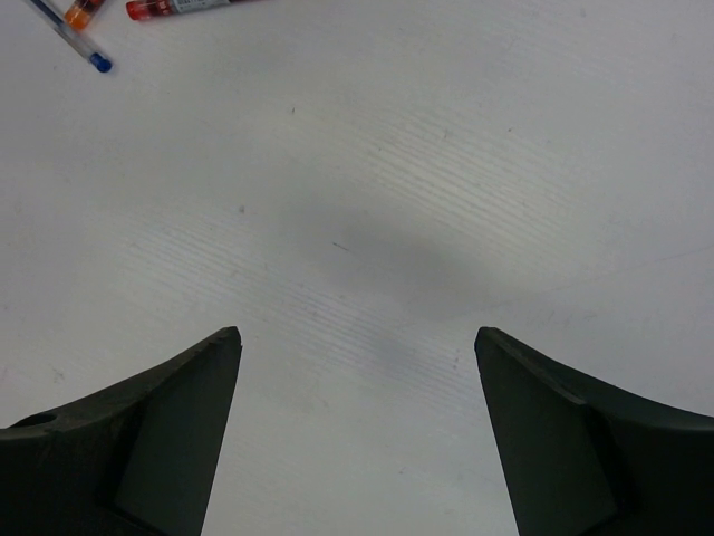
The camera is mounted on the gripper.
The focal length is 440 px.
| depth reading for the surface at x=158, y=127 (centimeters) | 25.7 |
| camera-to-surface at x=143, y=262 distance (centimeters) | 26.9 |
| sensor-to-surface at x=326, y=118 distance (centimeters) | 24.8 |
| camera depth of the surface at x=289, y=84 (centimeters) | 24.7 |
| depth of the surface at x=427, y=461 (centimeters) | 27.2 |
| depth reading for the surface at x=184, y=249 (centimeters) | 26.6 |
